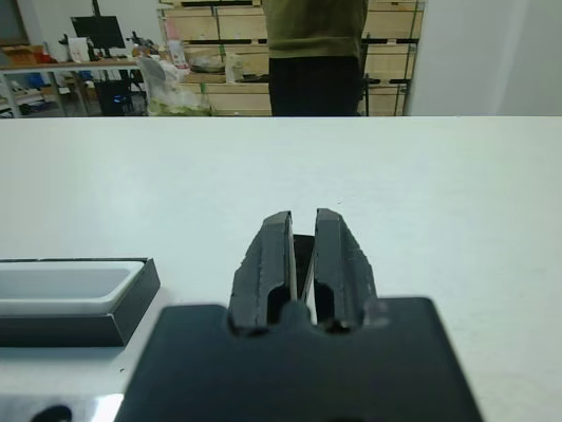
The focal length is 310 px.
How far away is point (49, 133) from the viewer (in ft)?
1.943

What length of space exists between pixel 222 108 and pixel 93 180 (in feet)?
8.120

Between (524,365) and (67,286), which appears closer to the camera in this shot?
(524,365)

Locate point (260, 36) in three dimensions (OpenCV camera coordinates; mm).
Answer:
(-163, -1421, 2678)

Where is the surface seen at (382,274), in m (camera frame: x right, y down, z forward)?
(0.069, 0.043, 0.206)

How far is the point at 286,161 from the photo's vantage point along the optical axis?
422mm

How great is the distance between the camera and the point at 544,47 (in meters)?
2.025

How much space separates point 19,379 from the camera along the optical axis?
150 millimetres

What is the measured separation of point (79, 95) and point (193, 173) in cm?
386.9

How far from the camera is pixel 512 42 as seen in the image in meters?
2.080

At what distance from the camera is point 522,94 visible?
216.3 cm

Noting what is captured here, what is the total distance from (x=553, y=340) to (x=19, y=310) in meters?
0.274

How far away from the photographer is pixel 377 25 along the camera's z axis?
2401mm

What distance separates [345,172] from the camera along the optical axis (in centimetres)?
37.7

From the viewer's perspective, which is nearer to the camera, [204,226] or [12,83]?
[204,226]

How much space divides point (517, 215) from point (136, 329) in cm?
31.5

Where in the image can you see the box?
(51, 299)

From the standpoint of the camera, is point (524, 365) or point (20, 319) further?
point (20, 319)
